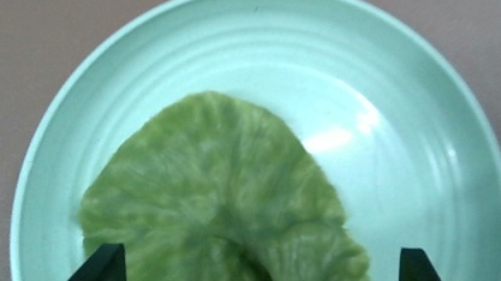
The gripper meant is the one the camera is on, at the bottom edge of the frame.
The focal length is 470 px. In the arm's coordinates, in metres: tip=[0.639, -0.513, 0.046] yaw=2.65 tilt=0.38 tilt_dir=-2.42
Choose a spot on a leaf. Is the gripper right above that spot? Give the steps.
Leaf: pixel (228, 233)
Going straight down, the gripper lands at: (259, 264)
Gap right in the picture ≈ -0.012 m
Gap up in the picture ≈ 0.012 m
Picture right, in the arm's axes = (cos(yaw), sin(yaw)) = (cos(2.65), sin(2.65)) = (-0.882, 0.472)
Picture up, in the arm's axes = (-sin(yaw), cos(yaw)) = (-0.472, -0.882)
Move = gap right × picture right + gap up × picture up = -0.012 × (-0.882, 0.472) + 0.012 × (-0.472, -0.882) = (0.005, -0.016) m
New position = tip + move = (0.639, -0.513) + (0.005, -0.016) = (0.644, -0.529) m
Distance to move = √(0.005² + (-0.016)²) = 0.017 m
Lined up (within 0.02 m)? 0.017 < 0.02, so yes
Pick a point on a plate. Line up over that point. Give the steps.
Plate: pixel (410, 101)
Going straight down, the gripper lands at: (259, 264)
Gap right in the picture ≈ 0.073 m
Gap up in the picture ≈ 0.070 m
Picture right, in the arm's axes = (cos(yaw), sin(yaw)) = (cos(2.65), sin(2.65)) = (-0.882, 0.472)
Picture up, in the arm's axes = (-sin(yaw), cos(yaw)) = (-0.472, -0.882)
Move = gap right × picture right + gap up × picture up = 0.073 × (-0.882, 0.472) + 0.070 × (-0.472, -0.882) = (-0.097, -0.027) m
New position = tip + move = (0.639, -0.513) + (-0.097, -0.027) = (0.542, -0.540) m
Distance to move = √((-0.097)² + (-0.027)²) = 0.101 m
Lined up before moving (within 0.02 m)? 0.101 ≥ 0.02, so no
